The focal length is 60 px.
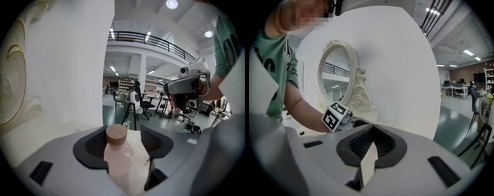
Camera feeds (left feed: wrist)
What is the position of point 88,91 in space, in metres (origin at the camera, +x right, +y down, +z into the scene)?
(-0.219, -0.042, 0.333)

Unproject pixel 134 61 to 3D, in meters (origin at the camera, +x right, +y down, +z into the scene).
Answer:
(0.663, -2.103, 3.045)

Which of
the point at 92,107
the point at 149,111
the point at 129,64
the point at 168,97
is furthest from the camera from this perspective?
the point at 129,64

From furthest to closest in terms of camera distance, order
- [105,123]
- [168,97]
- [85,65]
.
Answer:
[105,123], [85,65], [168,97]

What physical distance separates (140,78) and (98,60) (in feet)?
6.858

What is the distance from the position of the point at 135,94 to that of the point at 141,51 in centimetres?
209.5

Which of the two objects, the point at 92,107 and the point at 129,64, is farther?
the point at 129,64

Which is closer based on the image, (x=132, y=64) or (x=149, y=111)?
(x=149, y=111)

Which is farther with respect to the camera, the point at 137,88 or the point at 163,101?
the point at 163,101

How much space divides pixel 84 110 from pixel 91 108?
85mm

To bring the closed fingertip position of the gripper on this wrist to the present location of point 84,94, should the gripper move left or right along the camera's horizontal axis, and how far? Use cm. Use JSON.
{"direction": "left", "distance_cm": 22.6}

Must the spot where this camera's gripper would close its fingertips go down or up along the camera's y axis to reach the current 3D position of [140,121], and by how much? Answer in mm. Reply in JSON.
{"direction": "down", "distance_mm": 658}

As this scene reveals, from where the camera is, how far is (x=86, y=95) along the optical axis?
314 millimetres

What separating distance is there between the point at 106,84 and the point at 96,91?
4.796 m

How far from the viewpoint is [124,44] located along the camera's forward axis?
1.875 m

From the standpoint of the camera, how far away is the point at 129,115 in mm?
1877

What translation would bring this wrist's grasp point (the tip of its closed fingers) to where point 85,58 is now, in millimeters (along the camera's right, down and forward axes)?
(-210, -265, 133)

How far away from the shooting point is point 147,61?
2.966 m

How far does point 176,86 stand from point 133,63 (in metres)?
3.829

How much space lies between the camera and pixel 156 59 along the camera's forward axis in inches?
84.93

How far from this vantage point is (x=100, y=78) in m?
0.509

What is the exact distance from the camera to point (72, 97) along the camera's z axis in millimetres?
197

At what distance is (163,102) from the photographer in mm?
2731

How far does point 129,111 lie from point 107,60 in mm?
3619

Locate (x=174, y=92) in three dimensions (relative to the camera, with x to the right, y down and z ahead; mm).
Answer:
(109, -10, 99)

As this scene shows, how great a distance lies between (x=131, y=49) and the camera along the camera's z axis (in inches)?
77.90

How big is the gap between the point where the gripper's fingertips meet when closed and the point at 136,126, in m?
1.463
